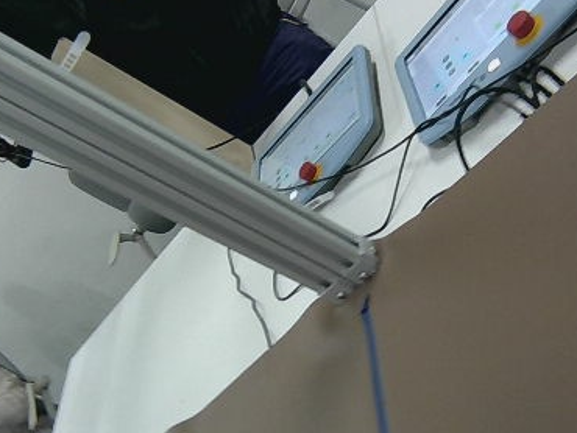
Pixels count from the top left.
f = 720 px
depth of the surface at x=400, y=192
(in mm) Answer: Close to 895 mm.
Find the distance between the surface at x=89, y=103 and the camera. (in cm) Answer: 54.2 cm, roughly.
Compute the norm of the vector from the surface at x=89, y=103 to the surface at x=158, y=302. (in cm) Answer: My estimate is 98.4 cm.
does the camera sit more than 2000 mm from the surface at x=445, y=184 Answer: No
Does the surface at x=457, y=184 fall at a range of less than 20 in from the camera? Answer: No
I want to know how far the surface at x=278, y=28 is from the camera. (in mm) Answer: 1639 mm or so.
